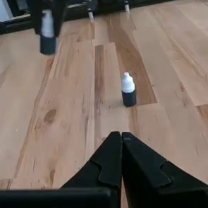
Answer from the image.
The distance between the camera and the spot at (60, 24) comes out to ten inches.
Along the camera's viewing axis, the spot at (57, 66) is eighteen inches out.
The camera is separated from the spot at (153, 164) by three inches.
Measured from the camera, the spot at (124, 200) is eight inches away.
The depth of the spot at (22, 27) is twenty-eight inches.
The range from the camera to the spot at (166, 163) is three inches.
